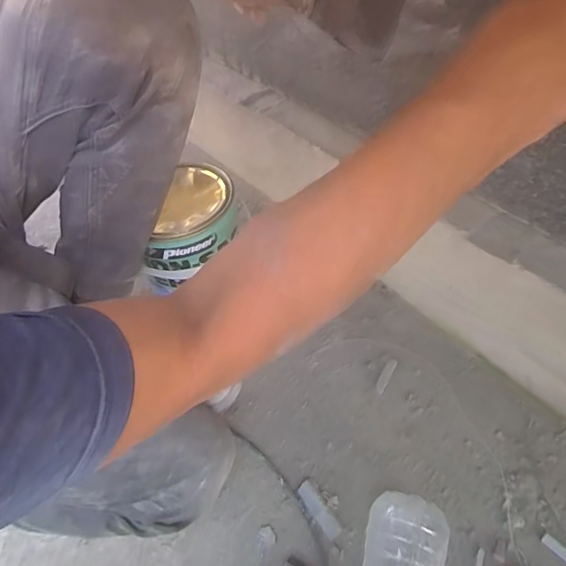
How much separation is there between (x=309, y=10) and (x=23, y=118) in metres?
0.267

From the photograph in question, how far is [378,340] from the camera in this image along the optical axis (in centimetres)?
64.4

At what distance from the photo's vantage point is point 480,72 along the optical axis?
0.195 m

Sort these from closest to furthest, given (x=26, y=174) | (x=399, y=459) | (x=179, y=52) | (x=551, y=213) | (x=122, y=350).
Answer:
(x=122, y=350)
(x=179, y=52)
(x=26, y=174)
(x=551, y=213)
(x=399, y=459)

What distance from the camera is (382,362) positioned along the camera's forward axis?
0.619 m

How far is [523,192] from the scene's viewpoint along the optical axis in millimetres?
483

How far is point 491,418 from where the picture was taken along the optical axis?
1.811 feet

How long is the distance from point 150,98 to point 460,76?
10.51 inches

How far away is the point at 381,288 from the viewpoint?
697 millimetres

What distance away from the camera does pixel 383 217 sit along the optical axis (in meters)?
0.219

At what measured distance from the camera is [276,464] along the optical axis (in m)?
0.536

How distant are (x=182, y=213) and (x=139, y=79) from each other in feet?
0.803

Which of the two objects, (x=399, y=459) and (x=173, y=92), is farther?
(x=399, y=459)

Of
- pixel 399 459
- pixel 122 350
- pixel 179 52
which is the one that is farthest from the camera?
pixel 399 459

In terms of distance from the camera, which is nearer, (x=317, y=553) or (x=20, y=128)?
(x=20, y=128)

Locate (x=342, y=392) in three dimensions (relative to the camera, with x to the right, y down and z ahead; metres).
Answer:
(0.082, 0.152, 0.597)

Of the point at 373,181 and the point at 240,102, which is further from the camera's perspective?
the point at 240,102

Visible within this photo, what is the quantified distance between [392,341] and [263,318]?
0.454 metres

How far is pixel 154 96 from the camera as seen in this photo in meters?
0.370

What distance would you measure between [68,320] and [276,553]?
0.404 metres

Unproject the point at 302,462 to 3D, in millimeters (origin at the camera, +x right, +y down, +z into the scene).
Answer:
(24, 224, 538)

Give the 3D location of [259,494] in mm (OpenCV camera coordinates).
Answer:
(-28, 253, 515)

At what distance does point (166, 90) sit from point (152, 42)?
3.9 cm
